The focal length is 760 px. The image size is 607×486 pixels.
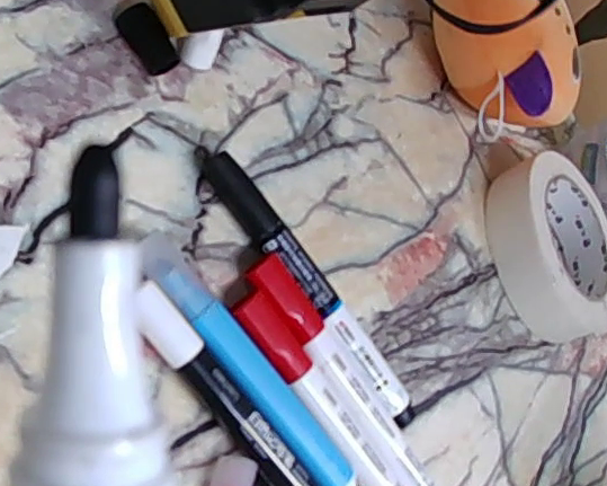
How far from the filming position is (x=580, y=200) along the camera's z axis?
0.477m

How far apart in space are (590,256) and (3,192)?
37.3 cm

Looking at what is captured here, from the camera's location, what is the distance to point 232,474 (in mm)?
268

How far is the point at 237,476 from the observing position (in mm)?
267

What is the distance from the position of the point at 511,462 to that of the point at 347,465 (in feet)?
0.468

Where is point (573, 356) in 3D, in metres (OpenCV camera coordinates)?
(0.186, 0.070, 0.472)

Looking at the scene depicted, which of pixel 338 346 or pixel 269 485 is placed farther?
pixel 338 346

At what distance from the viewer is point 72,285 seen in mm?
57

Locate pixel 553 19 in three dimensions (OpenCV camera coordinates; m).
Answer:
(0.157, -0.130, 0.413)

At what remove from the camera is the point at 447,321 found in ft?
1.279

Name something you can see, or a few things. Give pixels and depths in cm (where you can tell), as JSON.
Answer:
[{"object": "white-barrelled pen", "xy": [91, 425], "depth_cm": 5.5}, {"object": "black cap", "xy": [144, 35], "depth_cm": 30.9}, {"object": "small pale cap", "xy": [197, 50]}, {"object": "orange plush toy", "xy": [516, 40], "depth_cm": 40.6}]

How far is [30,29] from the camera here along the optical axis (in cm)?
28.7

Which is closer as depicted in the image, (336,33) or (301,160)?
(301,160)

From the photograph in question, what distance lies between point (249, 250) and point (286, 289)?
2.6 cm

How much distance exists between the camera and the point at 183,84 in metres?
0.327

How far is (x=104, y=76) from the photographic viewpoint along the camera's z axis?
0.989 ft

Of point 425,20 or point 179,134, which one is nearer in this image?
point 179,134

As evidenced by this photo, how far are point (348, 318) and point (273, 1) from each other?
13.4cm
